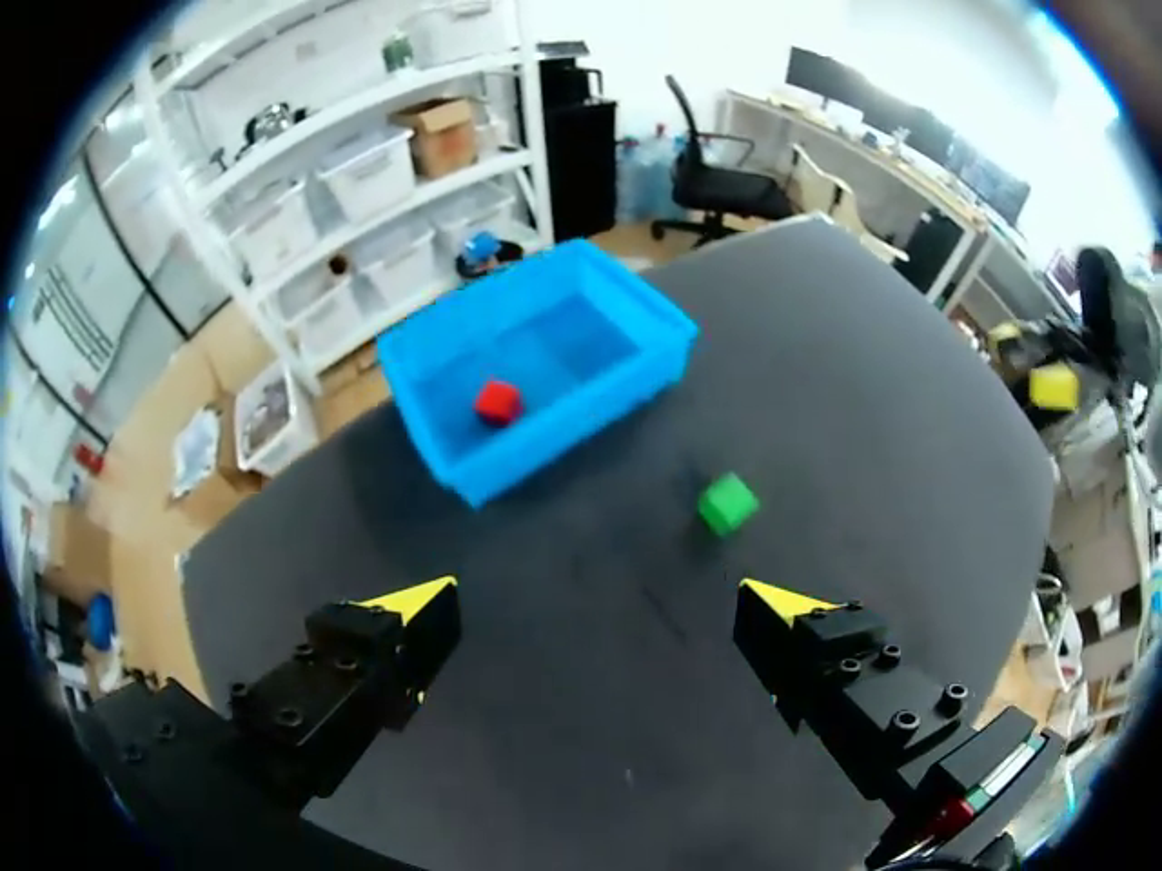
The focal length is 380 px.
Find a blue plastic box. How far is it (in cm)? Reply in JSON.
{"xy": [563, 325], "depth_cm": 38.5}
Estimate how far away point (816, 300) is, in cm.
42.3
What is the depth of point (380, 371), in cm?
130.7
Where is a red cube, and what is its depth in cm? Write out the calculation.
Position in the image: (498, 407)
Endpoints: (483, 419), (515, 387)
Apparent span = √((515 - 483)² + (419 - 387)²) = 45 px
Physical span ≈ 3.8 cm
Depth = focal length × physical span / apparent span = 380 × 3.8 / 45 = 32.1 cm
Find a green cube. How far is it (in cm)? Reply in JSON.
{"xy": [728, 499], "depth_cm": 26.9}
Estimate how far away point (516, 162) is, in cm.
104.5
